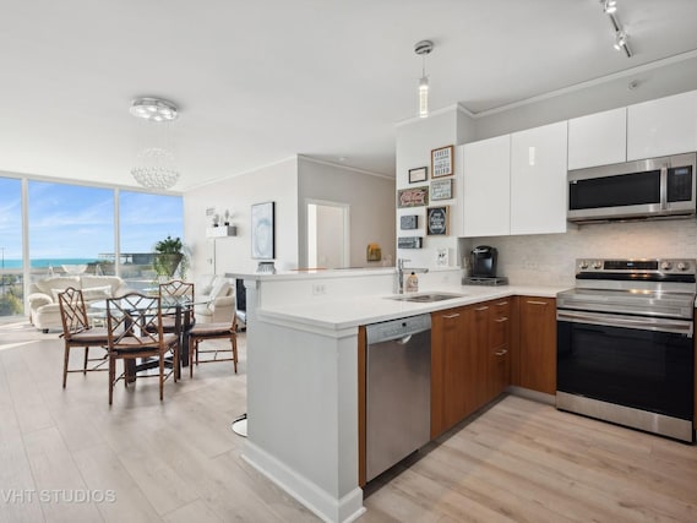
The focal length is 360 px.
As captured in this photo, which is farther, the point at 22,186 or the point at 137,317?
the point at 22,186

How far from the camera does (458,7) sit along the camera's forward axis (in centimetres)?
224

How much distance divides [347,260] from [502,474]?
4375mm

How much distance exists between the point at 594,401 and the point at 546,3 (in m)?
2.66

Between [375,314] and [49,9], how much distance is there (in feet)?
8.67

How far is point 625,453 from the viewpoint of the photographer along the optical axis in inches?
89.4

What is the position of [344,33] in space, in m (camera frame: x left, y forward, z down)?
(0.03, 2.48, -1.55)

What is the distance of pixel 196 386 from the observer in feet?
10.9

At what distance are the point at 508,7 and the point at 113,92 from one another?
3.28 m

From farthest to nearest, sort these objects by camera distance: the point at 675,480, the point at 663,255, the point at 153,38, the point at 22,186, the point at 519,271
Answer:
the point at 22,186
the point at 519,271
the point at 663,255
the point at 153,38
the point at 675,480

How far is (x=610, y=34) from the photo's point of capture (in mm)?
2567

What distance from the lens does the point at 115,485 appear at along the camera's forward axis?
1.85 meters

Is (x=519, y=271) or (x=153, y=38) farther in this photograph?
(x=519, y=271)

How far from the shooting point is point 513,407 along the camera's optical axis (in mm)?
2946

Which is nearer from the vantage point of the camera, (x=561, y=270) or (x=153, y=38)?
(x=153, y=38)

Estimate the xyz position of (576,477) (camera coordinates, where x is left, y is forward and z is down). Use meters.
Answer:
(-1.23, 2.02, 1.16)

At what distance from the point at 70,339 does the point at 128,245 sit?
491 cm

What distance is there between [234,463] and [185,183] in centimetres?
657

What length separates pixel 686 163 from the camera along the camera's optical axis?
8.29 ft

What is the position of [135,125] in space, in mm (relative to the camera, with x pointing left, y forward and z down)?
(2455, 4077, -1563)

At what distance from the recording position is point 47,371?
368 cm

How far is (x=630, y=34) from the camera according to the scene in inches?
102

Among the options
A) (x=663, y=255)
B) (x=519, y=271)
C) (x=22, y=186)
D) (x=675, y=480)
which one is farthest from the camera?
(x=22, y=186)
